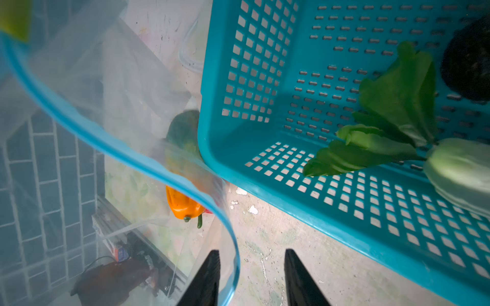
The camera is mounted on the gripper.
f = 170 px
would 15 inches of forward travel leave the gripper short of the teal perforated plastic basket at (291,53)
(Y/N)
N
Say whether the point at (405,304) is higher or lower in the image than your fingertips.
lower
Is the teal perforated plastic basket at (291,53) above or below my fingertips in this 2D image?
above
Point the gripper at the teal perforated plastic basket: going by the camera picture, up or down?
up
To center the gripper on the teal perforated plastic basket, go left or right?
right
